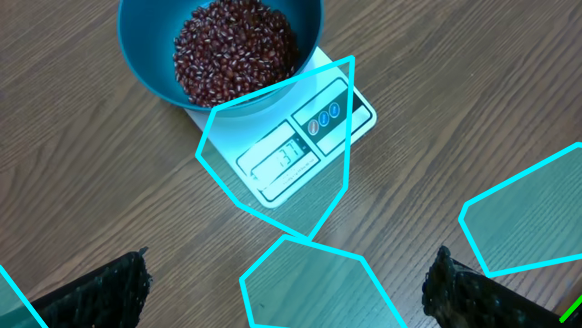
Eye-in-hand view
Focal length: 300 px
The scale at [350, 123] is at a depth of 0.307 m.
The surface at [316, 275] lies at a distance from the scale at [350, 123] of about 0.157 m.
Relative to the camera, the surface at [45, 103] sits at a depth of 0.332 m.
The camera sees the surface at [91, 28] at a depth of 0.350 m.
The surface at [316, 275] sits 0.292 m from the camera.
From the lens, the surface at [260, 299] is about 0.288 m away.
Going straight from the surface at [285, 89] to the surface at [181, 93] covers 0.111 m.
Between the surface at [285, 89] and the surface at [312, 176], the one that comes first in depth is the surface at [285, 89].
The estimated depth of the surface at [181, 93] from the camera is 0.278 m.
